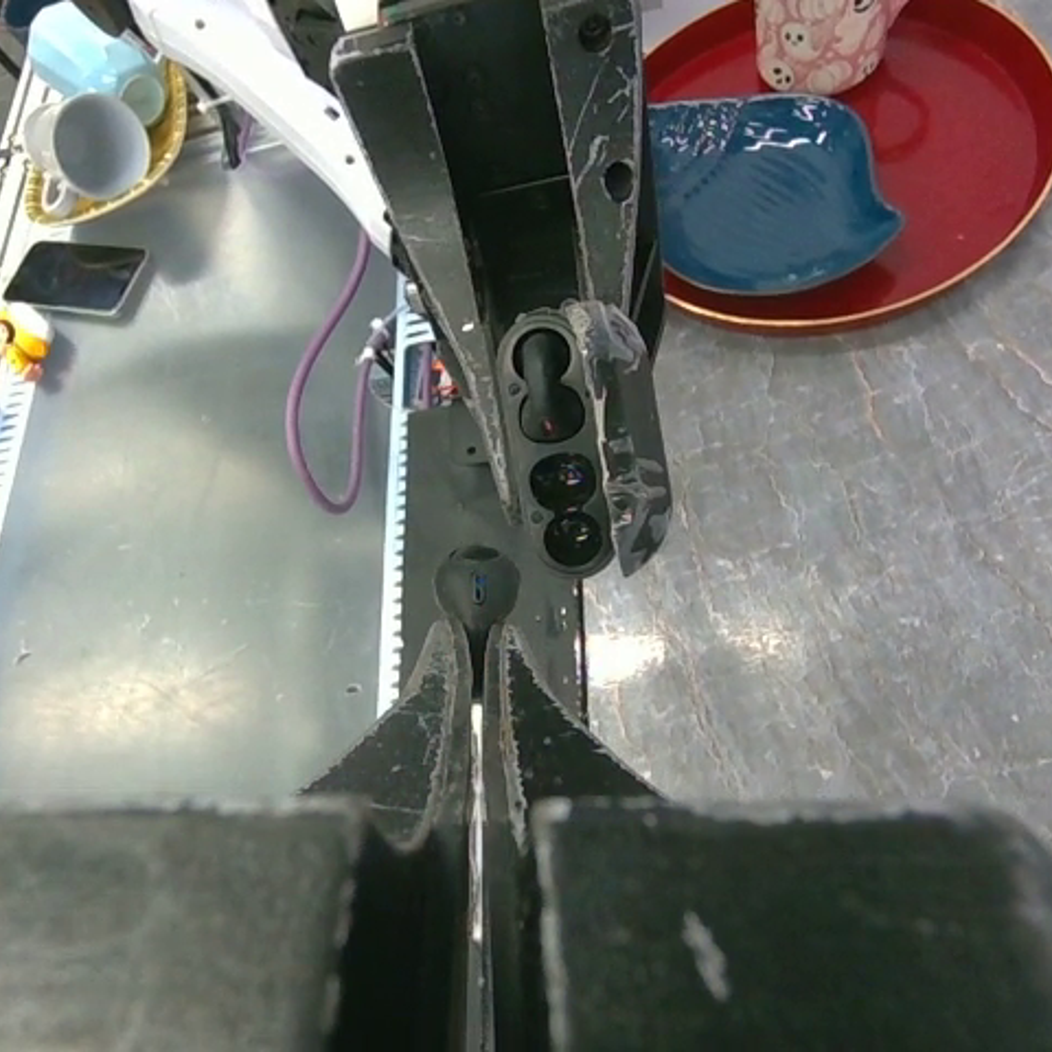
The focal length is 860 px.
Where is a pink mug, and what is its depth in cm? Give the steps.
Location: (816, 44)
Edges: (759, 47), (884, 47)
Span in pixels = 884 - 759 = 125 px
Actual span ≈ 8.2 cm
Distance = focal length * actual span / span in pixels = 860 * 8.2 / 125 = 56.4 cm
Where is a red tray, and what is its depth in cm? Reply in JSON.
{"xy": [963, 108], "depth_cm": 56.8}
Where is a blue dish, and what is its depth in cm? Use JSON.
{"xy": [772, 209], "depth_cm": 56.7}
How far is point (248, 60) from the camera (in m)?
0.47
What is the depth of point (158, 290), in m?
0.74
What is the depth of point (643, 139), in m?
0.21
